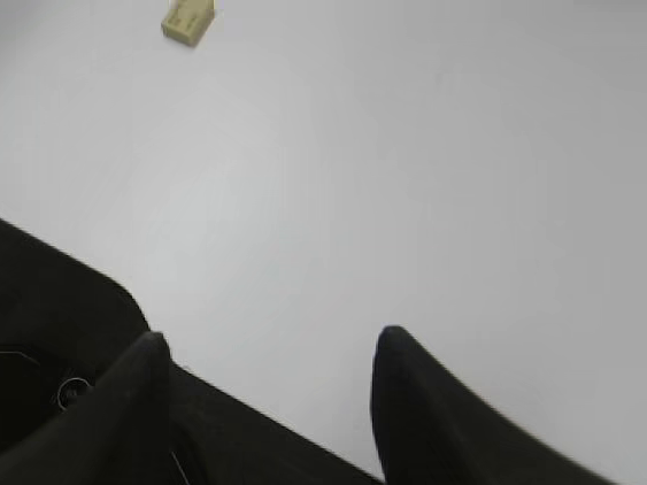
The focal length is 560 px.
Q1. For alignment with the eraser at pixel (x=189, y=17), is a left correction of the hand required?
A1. yes

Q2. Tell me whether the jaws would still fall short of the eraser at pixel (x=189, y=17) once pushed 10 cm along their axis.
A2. yes

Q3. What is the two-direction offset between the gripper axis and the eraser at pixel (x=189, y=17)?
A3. 4.9 cm left, 6.1 cm up

